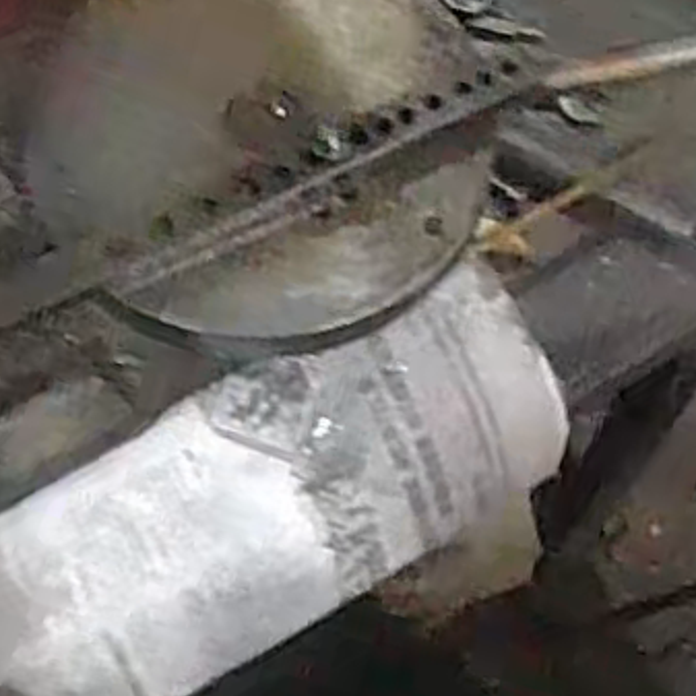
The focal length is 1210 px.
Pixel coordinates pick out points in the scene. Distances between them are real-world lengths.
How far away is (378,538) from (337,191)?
0.187m

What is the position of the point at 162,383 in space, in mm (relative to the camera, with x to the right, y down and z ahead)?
(-74, 13, 492)

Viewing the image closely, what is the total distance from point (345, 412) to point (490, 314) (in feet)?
0.274

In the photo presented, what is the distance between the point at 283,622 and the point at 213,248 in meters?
0.203

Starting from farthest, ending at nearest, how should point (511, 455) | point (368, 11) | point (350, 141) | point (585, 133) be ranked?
point (585, 133), point (511, 455), point (368, 11), point (350, 141)

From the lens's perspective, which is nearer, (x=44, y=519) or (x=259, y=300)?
(x=259, y=300)

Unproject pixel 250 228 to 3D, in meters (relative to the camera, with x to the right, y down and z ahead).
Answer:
(-0.038, -0.048, 0.478)

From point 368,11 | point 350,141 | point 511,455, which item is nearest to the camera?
point 350,141

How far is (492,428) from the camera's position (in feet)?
1.923

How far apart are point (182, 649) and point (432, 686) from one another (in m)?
0.162

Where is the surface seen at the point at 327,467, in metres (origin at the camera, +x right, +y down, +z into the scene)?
(-0.009, 0.055, 0.569)

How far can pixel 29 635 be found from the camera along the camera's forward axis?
21.55 inches

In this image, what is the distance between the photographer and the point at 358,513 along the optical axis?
0.576 m

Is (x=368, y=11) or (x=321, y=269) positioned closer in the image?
(x=321, y=269)

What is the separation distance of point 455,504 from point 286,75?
0.227 meters

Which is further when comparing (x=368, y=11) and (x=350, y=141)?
(x=368, y=11)

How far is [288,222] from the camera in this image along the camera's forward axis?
48.0 cm

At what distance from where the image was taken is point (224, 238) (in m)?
0.475

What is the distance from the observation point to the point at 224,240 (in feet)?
1.557

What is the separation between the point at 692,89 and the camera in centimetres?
124.2

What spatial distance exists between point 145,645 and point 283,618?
65 mm

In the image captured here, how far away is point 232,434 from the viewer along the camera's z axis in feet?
1.848

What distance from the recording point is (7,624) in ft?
1.781
